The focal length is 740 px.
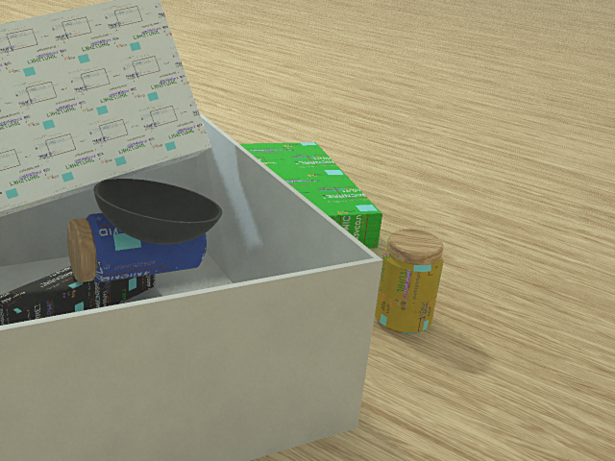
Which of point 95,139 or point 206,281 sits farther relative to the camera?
point 206,281

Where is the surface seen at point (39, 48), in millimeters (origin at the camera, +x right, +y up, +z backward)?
(-252, 172, -695)

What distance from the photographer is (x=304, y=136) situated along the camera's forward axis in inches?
54.78

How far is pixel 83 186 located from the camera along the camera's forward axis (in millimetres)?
708

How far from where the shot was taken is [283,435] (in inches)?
24.30

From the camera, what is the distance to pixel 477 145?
1.44 m

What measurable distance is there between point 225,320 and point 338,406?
0.518 ft

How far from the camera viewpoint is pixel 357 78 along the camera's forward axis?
1.85 metres

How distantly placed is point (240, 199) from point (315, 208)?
16.6 cm

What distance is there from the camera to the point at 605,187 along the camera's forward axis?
4.223 ft

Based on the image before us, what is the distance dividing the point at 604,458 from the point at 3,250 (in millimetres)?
666

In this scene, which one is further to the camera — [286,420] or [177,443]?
[286,420]

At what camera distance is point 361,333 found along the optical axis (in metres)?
0.61

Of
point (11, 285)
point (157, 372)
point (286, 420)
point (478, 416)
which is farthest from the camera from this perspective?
point (11, 285)

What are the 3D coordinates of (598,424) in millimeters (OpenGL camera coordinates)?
(274, -182, -695)

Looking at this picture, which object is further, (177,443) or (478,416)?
(478,416)

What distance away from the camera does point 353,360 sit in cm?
61.9

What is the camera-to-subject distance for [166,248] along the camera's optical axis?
0.74m

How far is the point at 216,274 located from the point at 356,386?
0.984 feet

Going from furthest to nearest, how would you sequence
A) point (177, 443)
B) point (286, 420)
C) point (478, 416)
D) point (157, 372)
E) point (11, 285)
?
point (11, 285), point (478, 416), point (286, 420), point (177, 443), point (157, 372)

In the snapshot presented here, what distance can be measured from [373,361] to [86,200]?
15.19 inches

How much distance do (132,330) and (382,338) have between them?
1.174ft

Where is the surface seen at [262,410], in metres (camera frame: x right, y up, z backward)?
(-0.036, -0.145, -0.593)
